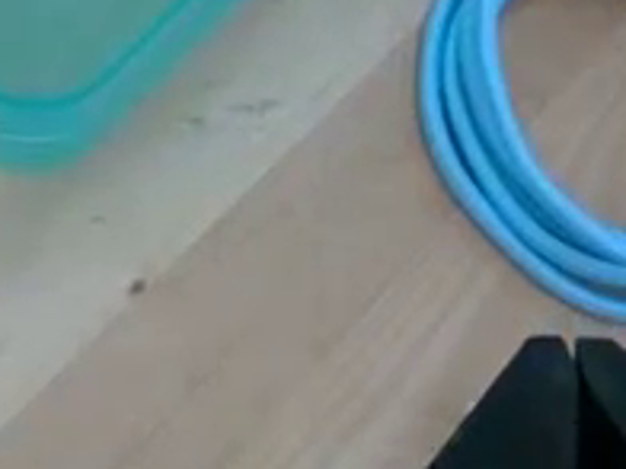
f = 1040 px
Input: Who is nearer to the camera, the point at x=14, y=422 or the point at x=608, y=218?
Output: the point at x=14, y=422
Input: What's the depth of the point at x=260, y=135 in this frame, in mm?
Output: roughly 302 millimetres
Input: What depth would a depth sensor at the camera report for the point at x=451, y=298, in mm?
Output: roughly 301 millimetres
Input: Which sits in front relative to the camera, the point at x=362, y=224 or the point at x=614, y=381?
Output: the point at x=614, y=381
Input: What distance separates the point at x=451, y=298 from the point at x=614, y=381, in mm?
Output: roughly 211 millimetres
